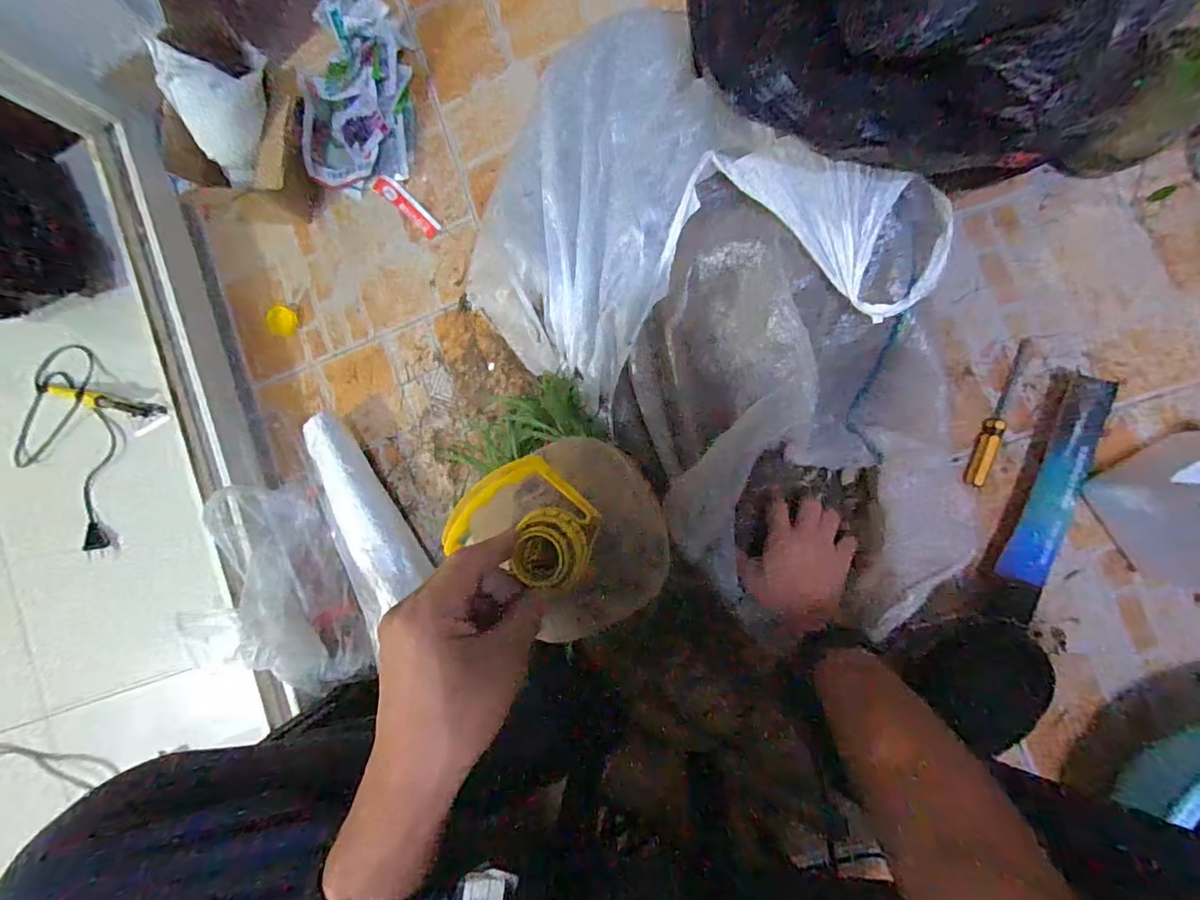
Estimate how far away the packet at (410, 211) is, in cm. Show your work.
Edge pixels: (375, 177), (439, 233)
Physical span ≈ 11.7 cm
Span in pixels = √((439 - 375)² + (233 - 177)²) = 85 px
Focal length ≈ 510 px
Distance = focal length × physical span / span in pixels = 510 × 11.7 / 85 = 70.2 cm
